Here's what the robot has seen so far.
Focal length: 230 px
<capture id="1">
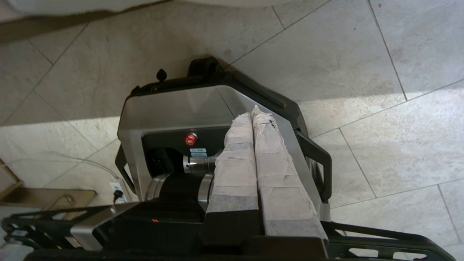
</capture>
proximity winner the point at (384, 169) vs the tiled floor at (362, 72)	The tiled floor at (362, 72)
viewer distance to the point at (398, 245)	28cm
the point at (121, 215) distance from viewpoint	43cm
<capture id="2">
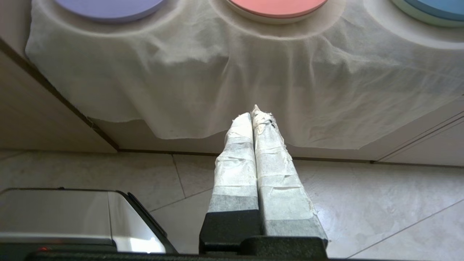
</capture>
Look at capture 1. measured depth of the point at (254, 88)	47cm
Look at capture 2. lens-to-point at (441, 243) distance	71cm
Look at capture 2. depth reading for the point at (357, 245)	70cm
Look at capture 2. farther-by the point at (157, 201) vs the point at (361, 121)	23cm
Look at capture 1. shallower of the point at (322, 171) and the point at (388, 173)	The point at (322, 171)
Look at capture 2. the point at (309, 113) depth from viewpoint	46cm
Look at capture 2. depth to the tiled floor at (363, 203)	75cm
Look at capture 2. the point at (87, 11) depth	34cm
